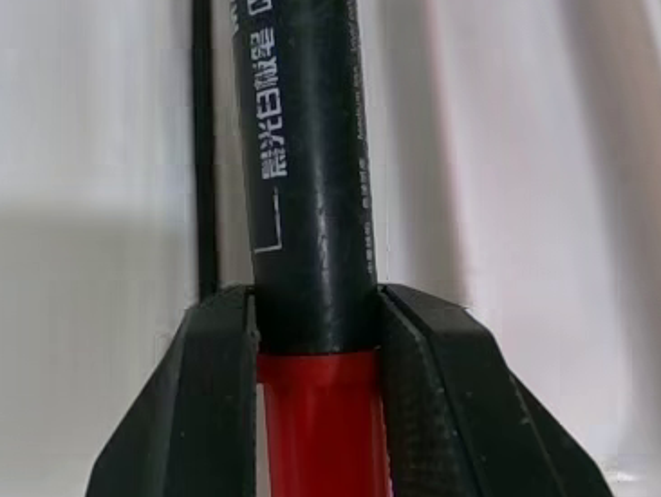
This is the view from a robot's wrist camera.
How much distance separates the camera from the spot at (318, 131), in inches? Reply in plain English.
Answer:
3.9 inches, roughly.
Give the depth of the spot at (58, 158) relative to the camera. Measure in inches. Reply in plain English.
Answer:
Its depth is about 4.3 inches.
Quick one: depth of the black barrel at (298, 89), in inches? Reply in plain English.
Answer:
3.9 inches or so.
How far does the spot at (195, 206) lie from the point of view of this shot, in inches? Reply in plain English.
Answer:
Around 4.5 inches.
